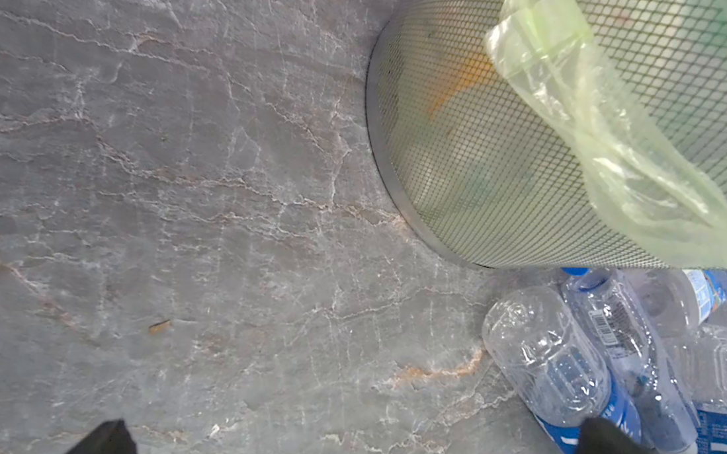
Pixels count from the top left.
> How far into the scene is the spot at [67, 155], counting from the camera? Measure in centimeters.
Roughly 20.9cm.
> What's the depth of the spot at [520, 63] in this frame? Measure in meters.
About 0.176m from the camera.
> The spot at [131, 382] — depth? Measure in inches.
I'd say 8.5in.
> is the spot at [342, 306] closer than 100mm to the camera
no
